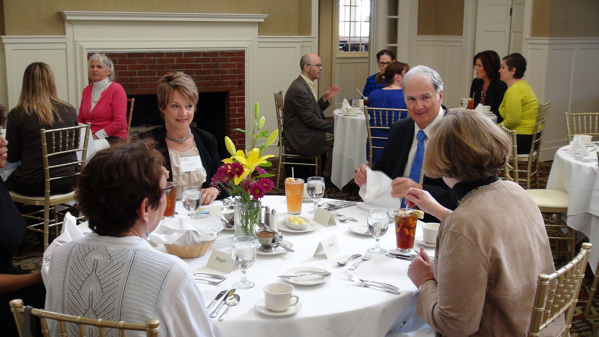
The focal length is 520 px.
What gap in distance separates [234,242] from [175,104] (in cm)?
131

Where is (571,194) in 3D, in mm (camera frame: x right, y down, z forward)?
(1671, 157, 3170)

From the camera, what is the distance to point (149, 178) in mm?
1182

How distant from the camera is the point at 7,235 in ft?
5.87

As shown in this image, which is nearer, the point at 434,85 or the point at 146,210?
the point at 146,210

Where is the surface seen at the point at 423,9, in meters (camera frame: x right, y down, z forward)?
(1.86, -2.39, 7.78)

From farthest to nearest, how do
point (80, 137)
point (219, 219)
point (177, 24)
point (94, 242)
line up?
1. point (177, 24)
2. point (80, 137)
3. point (219, 219)
4. point (94, 242)

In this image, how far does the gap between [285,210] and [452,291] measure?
38.9 inches

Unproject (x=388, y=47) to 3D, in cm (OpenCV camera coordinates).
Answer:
(134, -182, 773)

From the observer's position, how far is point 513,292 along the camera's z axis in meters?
1.32

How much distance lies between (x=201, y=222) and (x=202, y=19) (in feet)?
14.3

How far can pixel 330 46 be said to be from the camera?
30.5ft

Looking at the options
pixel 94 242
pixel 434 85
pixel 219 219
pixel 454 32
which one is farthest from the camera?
pixel 454 32

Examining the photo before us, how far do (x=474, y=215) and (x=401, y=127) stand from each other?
1361 mm

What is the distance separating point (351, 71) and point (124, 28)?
5.04 m

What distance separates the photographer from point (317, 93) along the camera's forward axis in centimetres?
775

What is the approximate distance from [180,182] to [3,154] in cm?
96

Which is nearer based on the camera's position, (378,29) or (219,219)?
(219,219)

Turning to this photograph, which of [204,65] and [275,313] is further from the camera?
[204,65]

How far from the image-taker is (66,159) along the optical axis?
3.61 m

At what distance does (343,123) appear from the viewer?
194 inches

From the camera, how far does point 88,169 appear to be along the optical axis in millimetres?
1154

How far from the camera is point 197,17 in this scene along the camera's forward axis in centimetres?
562
